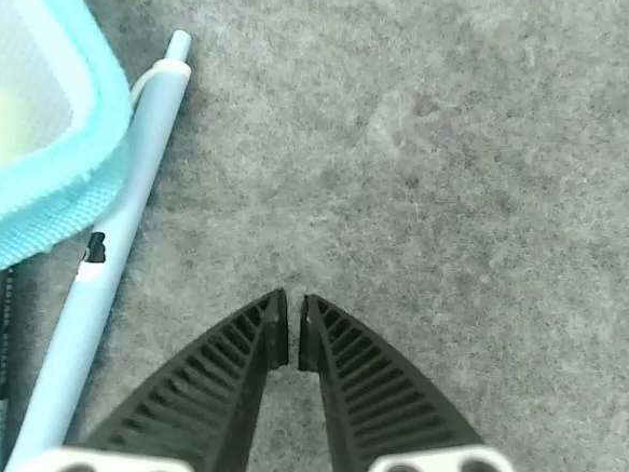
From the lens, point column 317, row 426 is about 14 cm away.
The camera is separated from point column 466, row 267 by 15 cm.
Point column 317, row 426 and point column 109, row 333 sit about 6 cm from each other.
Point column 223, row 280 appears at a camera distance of 14 cm.
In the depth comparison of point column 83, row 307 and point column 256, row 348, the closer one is point column 256, row 348.
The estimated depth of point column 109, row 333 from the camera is 14 cm.
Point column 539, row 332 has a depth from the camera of 15 cm.
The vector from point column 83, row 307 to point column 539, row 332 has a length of 13 cm.
